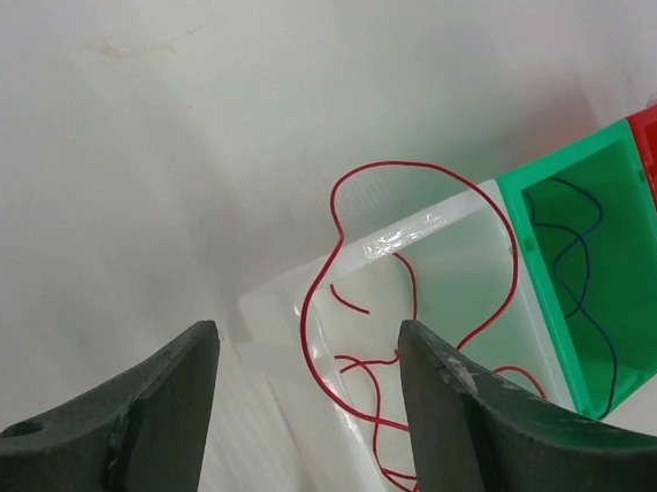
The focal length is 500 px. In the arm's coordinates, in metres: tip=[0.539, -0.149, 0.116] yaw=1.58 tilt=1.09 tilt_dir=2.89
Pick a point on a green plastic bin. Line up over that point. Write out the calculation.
Green plastic bin: pixel (636, 305)
Spot straight below the gripper: (215, 332)
Offset right in the picture ~ 0.252 m
Offset up in the picture ~ 0.016 m
Picture right, in the arm's axes = (cos(yaw), sin(yaw)) = (cos(1.58), sin(1.58)) = (-0.009, 1.000)
Picture up, in the arm's axes = (-sin(yaw), cos(yaw)) = (-1.000, -0.009)
Move = offset right * picture right + offset up * picture up = 0.252 * (-0.009, 1.000) + 0.016 * (-1.000, -0.009) = (-0.018, 0.252) m
New position = tip + move = (0.539, -0.149) + (-0.018, 0.252) = (0.521, 0.103) m
Distance to move = sqrt((-0.018)**2 + 0.252**2) = 0.253 m
Lined up already (within 0.02 m)? 0.253 >= 0.02, so no
